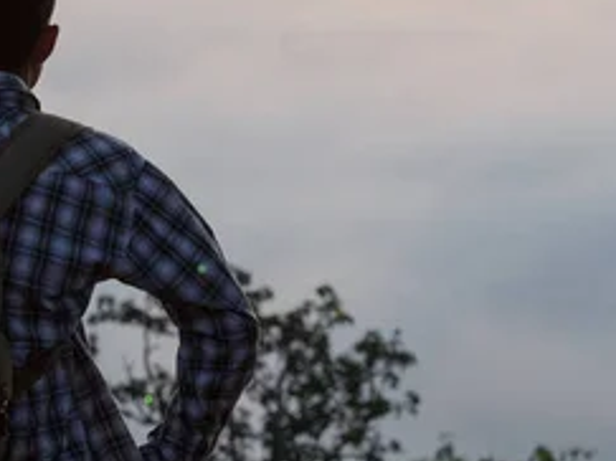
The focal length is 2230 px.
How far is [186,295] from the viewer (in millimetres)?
4239

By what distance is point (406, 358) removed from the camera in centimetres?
3573

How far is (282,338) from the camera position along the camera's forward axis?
120 feet

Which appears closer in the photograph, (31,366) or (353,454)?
(31,366)

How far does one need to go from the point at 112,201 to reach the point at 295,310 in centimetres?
3233

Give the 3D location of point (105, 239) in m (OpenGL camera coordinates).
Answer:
(-0.38, -0.02, -4.17)

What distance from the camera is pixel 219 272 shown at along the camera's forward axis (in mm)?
4239

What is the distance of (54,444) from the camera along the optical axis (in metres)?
4.22

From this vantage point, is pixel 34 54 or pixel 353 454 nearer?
pixel 34 54

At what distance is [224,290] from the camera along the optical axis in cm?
427

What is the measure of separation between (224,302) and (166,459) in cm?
36

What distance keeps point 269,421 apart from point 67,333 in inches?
1280

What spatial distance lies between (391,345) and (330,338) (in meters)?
1.06

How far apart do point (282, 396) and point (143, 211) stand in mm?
32280

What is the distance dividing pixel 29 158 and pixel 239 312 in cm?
51

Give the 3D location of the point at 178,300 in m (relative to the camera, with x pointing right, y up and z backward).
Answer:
(-0.25, -0.13, -4.26)

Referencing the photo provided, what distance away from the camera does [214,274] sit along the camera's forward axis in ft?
13.9

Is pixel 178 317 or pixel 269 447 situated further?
pixel 269 447

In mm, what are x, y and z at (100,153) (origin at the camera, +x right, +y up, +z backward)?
(-389, 145, -4172)

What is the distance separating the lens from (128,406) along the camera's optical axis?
38028 mm

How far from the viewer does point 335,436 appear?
36670mm
